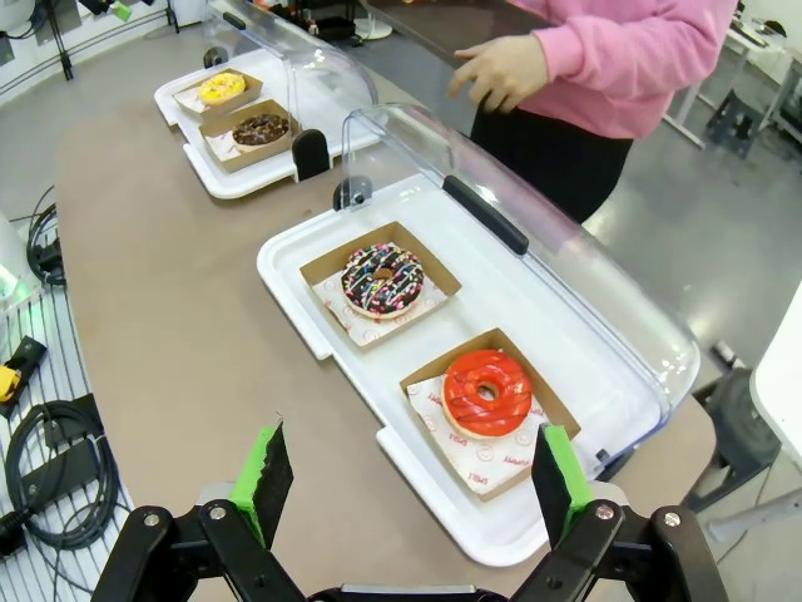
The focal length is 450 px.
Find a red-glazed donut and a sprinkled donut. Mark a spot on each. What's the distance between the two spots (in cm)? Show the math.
Red-glazed donut: at (480, 417), depth: about 42.4 cm
Sprinkled donut: at (382, 275), depth: about 51.3 cm
Offset across the image: about 17.2 cm
Depth offset = 51.3 - 42.4 = 8.9 cm
Total distance = sqrt(offset across the image^2 + depth offset^2) = sqrt(17.2^2 + 8.9^2) = 19.4 cm
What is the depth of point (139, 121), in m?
0.75
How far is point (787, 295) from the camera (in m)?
1.90
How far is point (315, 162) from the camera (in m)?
0.64
